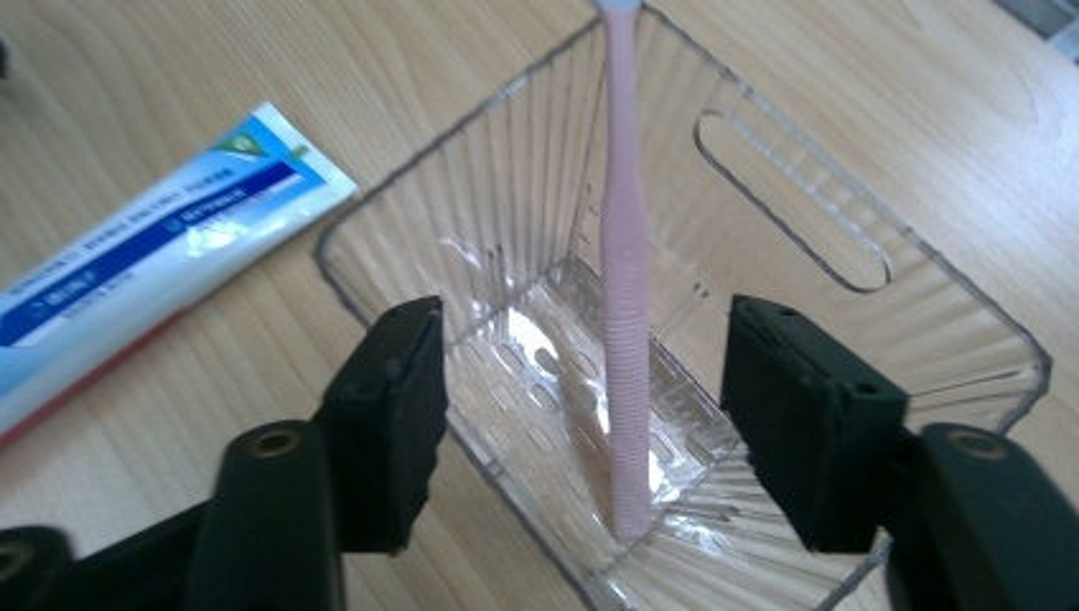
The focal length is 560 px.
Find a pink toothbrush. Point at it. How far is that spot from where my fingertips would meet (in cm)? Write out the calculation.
Where the fingertips would meet: at (582, 337), depth ≈ 11.2 cm
Pink toothbrush: at (624, 319), depth ≈ 14.2 cm
Ahead = object depth - fingertip depth = 14.2 - 11.2 = 3.0 cm
Right of the fingertips ≈ 1.3 cm
Down from the fingertips ≈ -0.3 cm
Straight-line distance = √(ahead² + right² + down²) = √(3.0² + 1.3² + (-0.3)²) = 3.3 cm
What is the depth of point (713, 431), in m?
0.205
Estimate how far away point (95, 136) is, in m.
0.236
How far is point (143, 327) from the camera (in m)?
0.193
